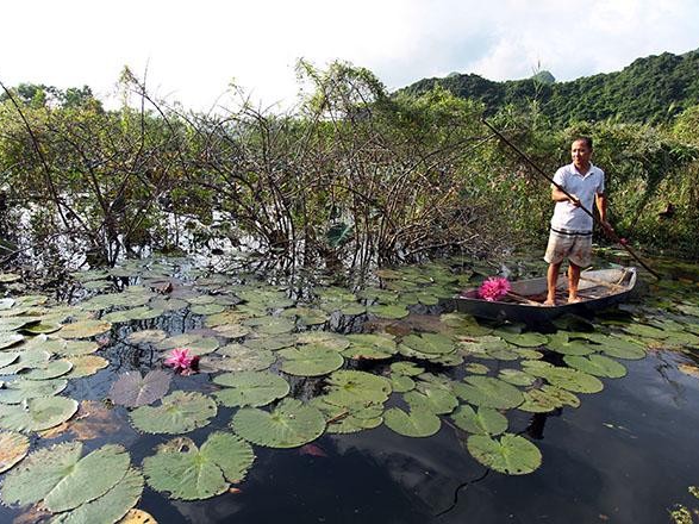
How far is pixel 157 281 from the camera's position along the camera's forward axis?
4.88 metres

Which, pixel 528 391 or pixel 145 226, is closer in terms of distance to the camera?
pixel 528 391

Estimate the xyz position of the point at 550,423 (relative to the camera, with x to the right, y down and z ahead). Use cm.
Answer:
(115, 92, 254)

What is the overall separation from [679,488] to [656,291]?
430 cm

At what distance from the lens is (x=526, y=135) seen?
8531 millimetres

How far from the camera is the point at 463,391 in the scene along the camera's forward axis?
2784 mm

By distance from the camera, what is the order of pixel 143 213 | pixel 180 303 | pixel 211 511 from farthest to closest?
1. pixel 143 213
2. pixel 180 303
3. pixel 211 511

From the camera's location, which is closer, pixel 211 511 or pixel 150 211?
pixel 211 511

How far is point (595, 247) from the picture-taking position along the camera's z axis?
340 inches

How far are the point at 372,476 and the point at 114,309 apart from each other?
2.95 metres

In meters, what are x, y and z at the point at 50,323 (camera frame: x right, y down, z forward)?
(-2.35, 0.48, 3.46)

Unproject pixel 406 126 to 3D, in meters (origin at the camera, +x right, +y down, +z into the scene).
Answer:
(1.03, -2.45, 8.00)

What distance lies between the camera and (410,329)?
12.7ft

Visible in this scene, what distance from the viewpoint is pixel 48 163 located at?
6.34 metres

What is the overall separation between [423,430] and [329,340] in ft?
4.14

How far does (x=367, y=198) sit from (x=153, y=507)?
168 inches

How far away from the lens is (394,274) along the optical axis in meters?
5.79

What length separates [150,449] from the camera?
212 centimetres

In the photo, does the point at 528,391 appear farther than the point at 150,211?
No

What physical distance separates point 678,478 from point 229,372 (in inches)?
97.9

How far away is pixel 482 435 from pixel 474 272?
13.4 ft

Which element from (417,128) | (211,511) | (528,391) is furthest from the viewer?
(417,128)

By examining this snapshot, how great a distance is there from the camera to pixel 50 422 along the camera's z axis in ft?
7.24
